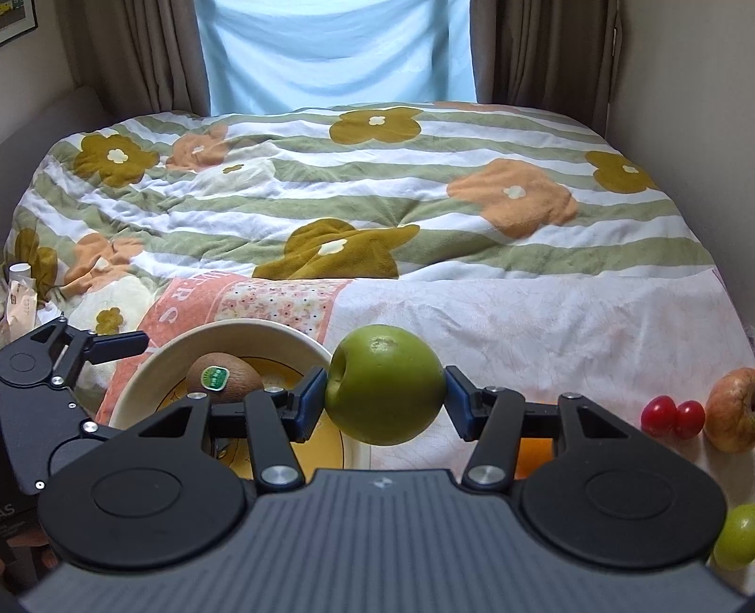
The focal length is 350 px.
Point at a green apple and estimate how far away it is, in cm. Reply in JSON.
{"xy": [385, 385], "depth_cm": 11.3}
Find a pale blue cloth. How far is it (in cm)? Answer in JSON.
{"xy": [335, 51], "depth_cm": 114.5}
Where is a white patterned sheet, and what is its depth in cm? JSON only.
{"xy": [542, 325], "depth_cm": 27.0}
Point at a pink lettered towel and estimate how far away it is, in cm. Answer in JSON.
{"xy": [246, 302], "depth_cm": 30.2}
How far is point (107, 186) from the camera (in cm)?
77.3
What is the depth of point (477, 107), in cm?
102.4
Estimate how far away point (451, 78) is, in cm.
123.8
